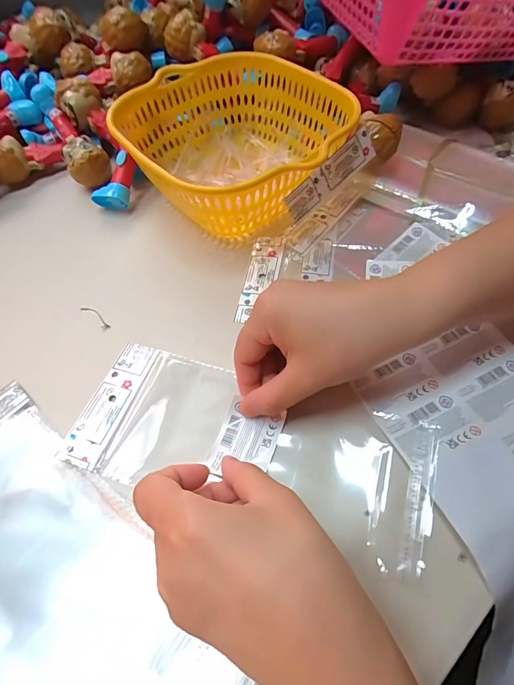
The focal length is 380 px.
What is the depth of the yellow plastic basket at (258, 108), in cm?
37.5
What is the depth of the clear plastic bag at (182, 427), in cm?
25.9
